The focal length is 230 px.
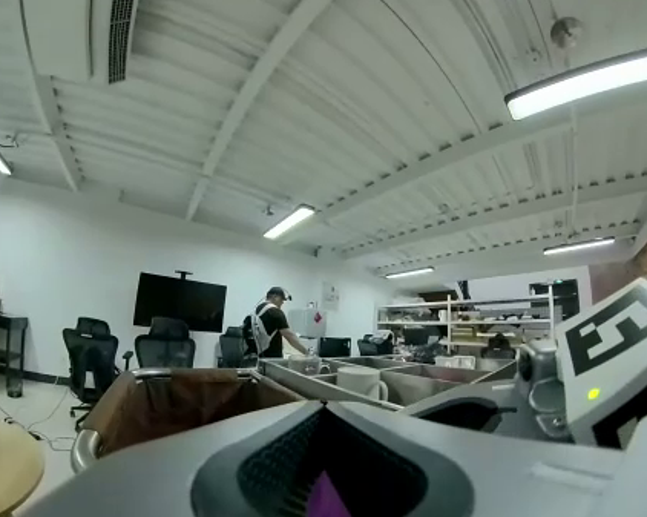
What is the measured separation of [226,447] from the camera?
56 millimetres

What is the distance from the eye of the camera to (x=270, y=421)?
0.07 meters

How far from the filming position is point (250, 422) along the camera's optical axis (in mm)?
74

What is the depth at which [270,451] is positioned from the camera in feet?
0.20

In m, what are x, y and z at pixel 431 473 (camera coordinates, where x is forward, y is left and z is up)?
(0.044, -0.030, -0.058)

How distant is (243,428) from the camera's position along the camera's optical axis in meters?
0.07

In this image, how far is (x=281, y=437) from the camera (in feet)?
0.21

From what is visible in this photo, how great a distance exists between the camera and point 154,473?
0.130 feet

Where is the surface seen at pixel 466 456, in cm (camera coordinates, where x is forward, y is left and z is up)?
(4.8, -4.4, -5.8)

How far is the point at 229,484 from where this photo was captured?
0.136ft

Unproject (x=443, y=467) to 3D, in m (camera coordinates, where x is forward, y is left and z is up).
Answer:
(0.046, -0.035, -0.058)

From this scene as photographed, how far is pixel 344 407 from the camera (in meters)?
0.09
